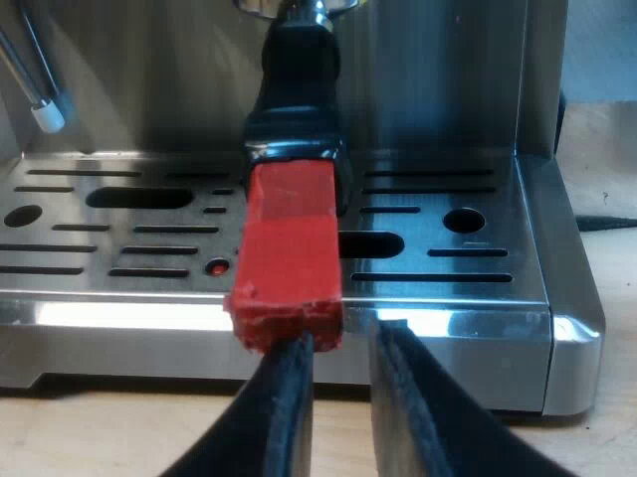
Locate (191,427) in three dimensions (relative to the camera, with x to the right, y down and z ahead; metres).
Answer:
(-0.062, 0.082, 0.281)

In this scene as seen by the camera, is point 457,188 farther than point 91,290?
Yes

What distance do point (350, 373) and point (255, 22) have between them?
174 mm

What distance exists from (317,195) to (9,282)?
7.44 inches

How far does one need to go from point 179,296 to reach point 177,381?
2.48 inches

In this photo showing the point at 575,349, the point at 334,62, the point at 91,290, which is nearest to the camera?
the point at 334,62

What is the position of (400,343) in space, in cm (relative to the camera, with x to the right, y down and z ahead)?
(1.3, 1.7, 10.8)

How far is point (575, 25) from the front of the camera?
397 mm

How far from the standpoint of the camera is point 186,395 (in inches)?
11.62

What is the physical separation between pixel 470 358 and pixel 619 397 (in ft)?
0.276

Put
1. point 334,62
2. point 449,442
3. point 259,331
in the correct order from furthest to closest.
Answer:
point 334,62, point 259,331, point 449,442

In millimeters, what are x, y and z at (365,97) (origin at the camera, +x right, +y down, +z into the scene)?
(20, -78, 314)

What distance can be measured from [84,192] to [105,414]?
0.115 metres

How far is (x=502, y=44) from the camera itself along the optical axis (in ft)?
0.951

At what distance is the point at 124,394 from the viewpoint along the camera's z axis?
29.7 centimetres

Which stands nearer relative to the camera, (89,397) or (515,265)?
(515,265)

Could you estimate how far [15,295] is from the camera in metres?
0.264

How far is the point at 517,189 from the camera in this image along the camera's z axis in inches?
11.71

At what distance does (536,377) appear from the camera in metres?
0.241

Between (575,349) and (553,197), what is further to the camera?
(553,197)

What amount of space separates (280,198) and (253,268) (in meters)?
0.022

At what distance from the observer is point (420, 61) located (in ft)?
0.980

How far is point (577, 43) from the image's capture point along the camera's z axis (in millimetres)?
375
